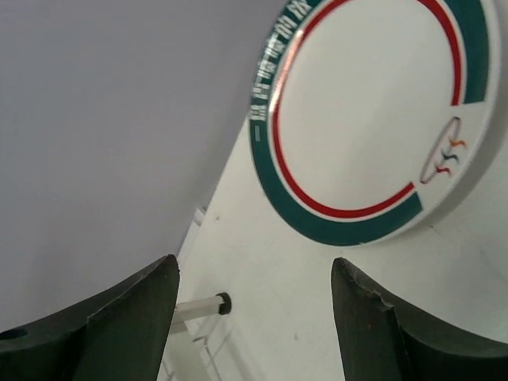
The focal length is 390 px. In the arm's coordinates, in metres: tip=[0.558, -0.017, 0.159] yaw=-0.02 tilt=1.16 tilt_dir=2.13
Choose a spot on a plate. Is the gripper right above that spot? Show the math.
Plate: pixel (375, 89)
Going straight down, the gripper lands at: (439, 252)
Offset right in the image ≈ -0.043 m
Offset up in the image ≈ 0.108 m
Image right, in the arm's axes = (cos(yaw), sin(yaw)) = (cos(-0.02), sin(-0.02)) = (1.000, -0.020)
Image up, in the arm's axes = (-sin(yaw), cos(yaw)) = (0.020, 1.000)
Move = offset right × image right + offset up × image up = -0.043 × (1.000, -0.020) + 0.108 × (0.020, 1.000) = (-0.041, 0.109) m
New position = tip + move = (0.558, -0.017) + (-0.041, 0.109) = (0.517, 0.092) m
Distance to move = √((-0.041)² + 0.109²) = 0.116 m
Lined up (within 0.02 m)? 0.116 ≥ 0.02, so no
